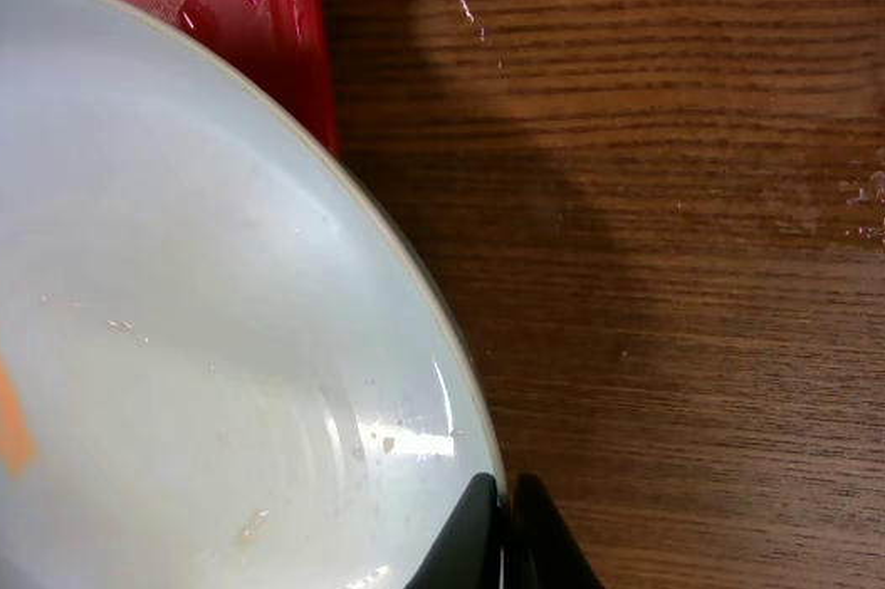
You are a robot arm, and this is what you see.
To shove the glossy round plate near (235, 442) toward the middle of the image, which side of it do you press on, left or right? left
To protect a centred gripper from the glossy round plate near (235, 442), on which side should a bumper pad go, left or right? left
